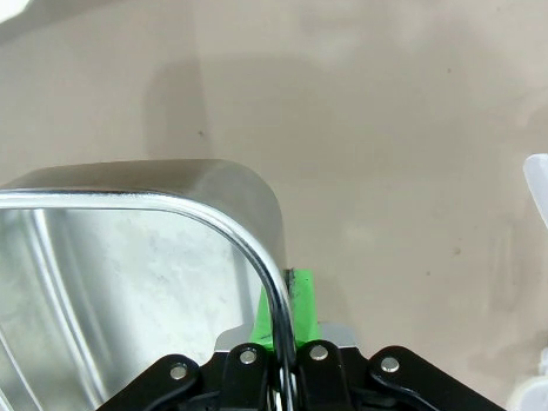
the surface at (534, 233) to the surface at (376, 201) straight line: 11.3cm.
farther of the surface at (534, 233) and the surface at (132, 399): The surface at (534, 233).
farther from viewpoint the surface at (467, 2) vs the surface at (148, 126): The surface at (148, 126).
the surface at (376, 201) depth value: 26.9cm.
the surface at (409, 323) camera depth: 28.8cm.
camera depth of the surface at (436, 172): 25.5cm.
distance from the surface at (132, 399) to the surface at (409, 323): 23.7cm.
